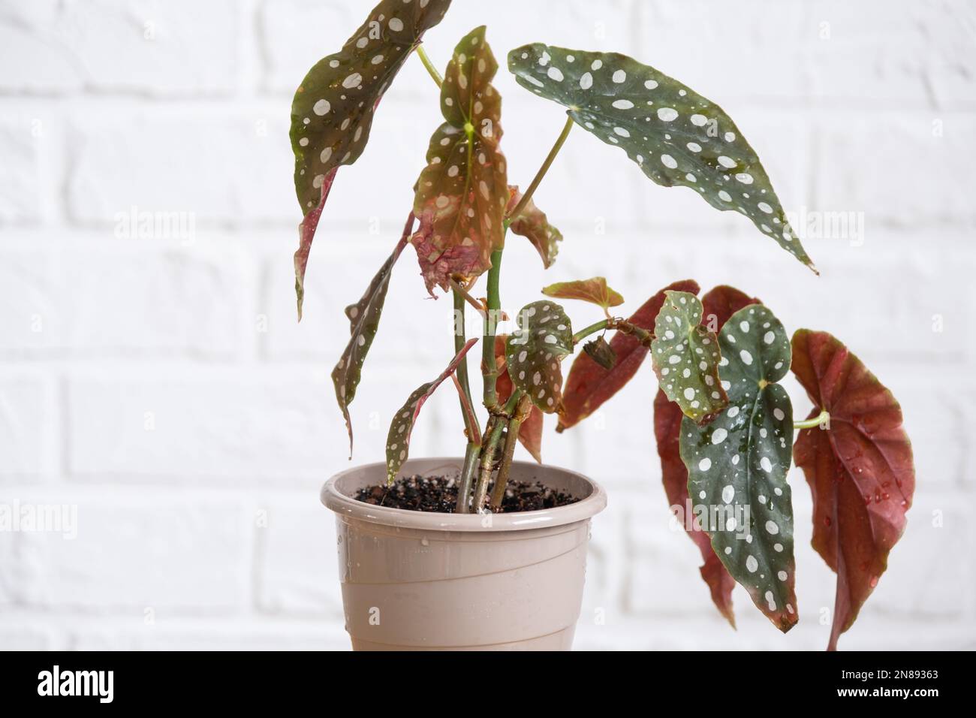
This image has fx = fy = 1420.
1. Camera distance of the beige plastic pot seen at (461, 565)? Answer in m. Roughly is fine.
0.63
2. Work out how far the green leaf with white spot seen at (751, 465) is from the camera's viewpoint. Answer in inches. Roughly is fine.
26
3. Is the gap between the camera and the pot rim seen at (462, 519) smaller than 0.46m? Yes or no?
no
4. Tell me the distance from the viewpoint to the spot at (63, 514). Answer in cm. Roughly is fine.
91
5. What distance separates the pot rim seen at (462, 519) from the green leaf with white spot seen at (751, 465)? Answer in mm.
144
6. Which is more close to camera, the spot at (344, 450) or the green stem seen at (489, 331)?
green stem seen at (489, 331)
